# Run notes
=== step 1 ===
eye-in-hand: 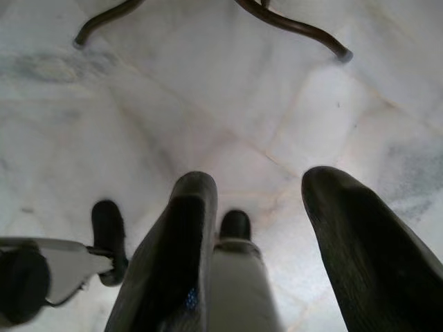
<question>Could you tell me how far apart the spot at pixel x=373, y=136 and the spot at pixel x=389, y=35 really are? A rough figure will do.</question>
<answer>Approximately 229 mm.</answer>
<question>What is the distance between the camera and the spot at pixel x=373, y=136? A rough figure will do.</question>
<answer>Approximately 627 mm.</answer>
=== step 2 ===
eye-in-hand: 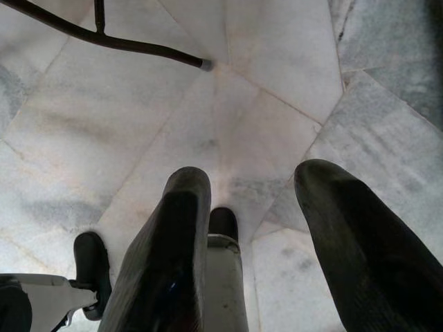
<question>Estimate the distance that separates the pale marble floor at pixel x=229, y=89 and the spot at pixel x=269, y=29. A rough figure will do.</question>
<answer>Approximately 175 mm.</answer>
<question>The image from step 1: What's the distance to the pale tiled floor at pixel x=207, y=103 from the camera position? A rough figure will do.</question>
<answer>Approximately 652 mm.</answer>
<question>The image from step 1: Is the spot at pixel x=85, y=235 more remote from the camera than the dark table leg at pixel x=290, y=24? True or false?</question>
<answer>True.</answer>
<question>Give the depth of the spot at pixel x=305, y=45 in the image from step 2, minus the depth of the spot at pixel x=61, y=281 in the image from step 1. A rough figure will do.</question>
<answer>256 mm.</answer>
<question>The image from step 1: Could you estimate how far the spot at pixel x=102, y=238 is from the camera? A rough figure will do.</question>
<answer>Approximately 636 mm.</answer>
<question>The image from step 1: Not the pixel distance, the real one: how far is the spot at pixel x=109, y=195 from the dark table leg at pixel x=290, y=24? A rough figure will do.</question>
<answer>Approximately 537 mm.</answer>
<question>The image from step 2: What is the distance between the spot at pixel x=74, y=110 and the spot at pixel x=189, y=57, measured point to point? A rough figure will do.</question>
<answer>Approximately 312 mm.</answer>
